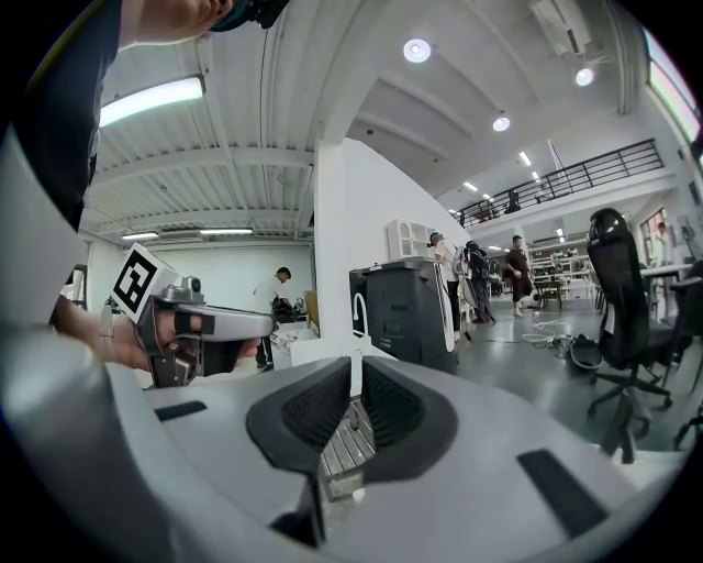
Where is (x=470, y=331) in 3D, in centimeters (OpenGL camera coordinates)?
(185.1, -87.4, -229.6)

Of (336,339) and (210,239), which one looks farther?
(210,239)

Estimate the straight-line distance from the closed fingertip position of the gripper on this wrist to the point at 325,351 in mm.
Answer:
1018

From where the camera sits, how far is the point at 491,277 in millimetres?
2492

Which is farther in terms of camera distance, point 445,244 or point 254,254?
point 254,254

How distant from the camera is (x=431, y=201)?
3.308 m

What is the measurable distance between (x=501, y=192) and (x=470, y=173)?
1239mm

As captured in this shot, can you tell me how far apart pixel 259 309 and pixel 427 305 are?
7.561 feet

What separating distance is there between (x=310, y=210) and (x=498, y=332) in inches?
152.06

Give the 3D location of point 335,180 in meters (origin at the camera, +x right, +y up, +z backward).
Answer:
(-0.190, 0.916, -1.446)

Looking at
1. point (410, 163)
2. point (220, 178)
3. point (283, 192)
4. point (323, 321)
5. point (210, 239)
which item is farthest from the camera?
point (410, 163)

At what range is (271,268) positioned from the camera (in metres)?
4.432

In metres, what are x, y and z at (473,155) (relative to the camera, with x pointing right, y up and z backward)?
(3.898, 4.008, -4.047)

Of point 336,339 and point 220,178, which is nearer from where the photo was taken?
point 336,339

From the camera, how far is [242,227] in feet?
10.956

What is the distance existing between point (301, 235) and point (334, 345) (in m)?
3.917

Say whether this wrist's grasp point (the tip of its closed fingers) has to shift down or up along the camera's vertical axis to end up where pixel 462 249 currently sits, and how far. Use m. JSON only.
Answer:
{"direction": "up", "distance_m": 0.429}

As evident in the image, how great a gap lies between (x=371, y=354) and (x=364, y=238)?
1.924 metres

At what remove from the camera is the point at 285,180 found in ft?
7.798

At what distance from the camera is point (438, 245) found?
211.8cm

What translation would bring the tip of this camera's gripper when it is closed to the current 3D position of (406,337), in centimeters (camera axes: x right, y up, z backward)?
(36.2, -36.0, -97.8)

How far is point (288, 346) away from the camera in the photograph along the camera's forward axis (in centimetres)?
139.6

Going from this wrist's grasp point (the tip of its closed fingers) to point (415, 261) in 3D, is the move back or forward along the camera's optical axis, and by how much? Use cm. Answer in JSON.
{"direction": "forward", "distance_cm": 100.1}

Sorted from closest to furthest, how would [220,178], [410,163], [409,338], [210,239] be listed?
1. [409,338]
2. [220,178]
3. [210,239]
4. [410,163]

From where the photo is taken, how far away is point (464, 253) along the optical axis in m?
1.972

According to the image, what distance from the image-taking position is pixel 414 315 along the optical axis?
3.520 ft

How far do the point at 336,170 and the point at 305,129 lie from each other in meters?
0.746
